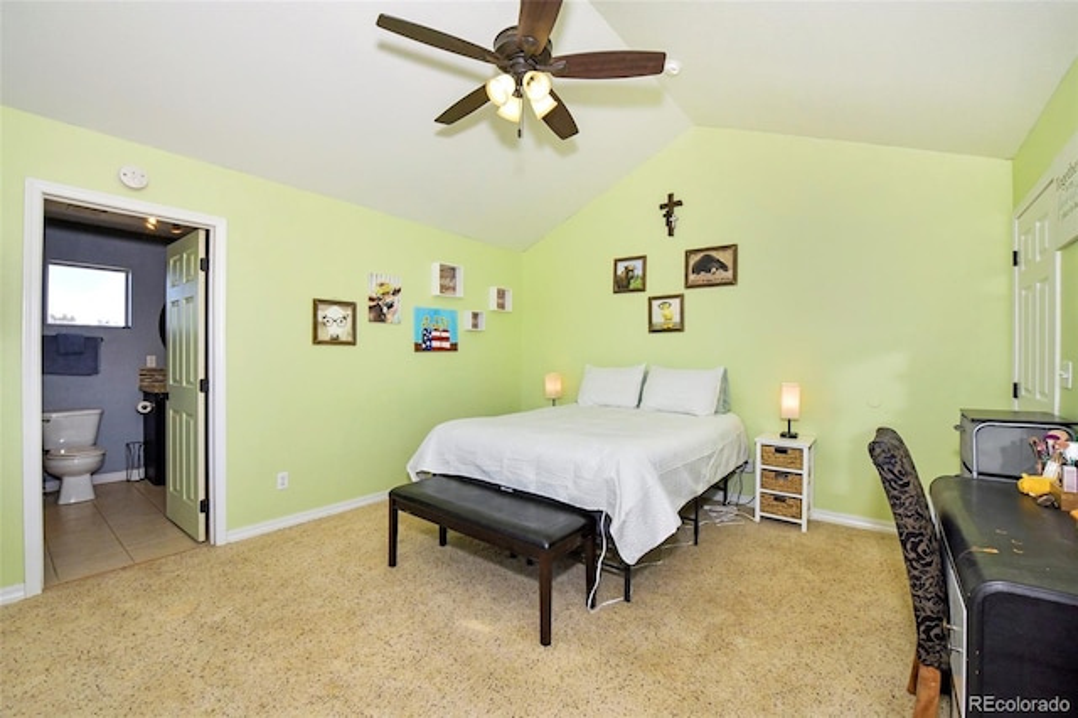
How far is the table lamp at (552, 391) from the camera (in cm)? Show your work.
Opposite edges: (552, 372), (554, 406)
True span ≈ 34.2 cm
Apparent span = √((554 - 552)² + (406 - 372)²) = 34 px
Focal length ≈ 480 px
Depth = focal length · true span / apparent span = 480 · 34.2 / 34 = 482.8 cm
